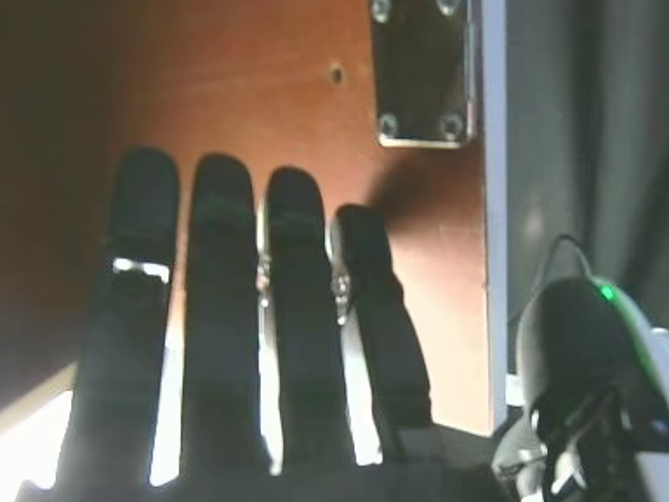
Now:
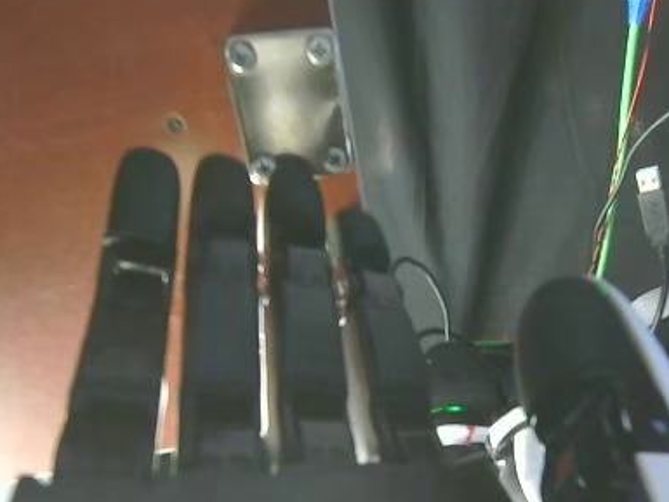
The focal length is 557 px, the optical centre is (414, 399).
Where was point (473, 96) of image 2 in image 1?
[638, 138]
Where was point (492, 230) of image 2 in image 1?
[638, 262]
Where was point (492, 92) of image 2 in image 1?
[656, 136]
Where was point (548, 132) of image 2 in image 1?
out of view
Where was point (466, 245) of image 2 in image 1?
[611, 273]
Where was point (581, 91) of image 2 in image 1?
out of view
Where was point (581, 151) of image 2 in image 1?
out of view
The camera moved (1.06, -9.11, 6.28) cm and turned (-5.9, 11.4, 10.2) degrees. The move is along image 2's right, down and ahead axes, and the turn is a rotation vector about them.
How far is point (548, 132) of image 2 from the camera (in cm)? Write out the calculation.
Same point in image 1: out of view, so can't triangulate
Estimated depth ≈ 67.1 cm
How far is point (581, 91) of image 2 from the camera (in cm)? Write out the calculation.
Same point in image 1: out of view, so can't triangulate
Estimated depth ≈ 64.8 cm
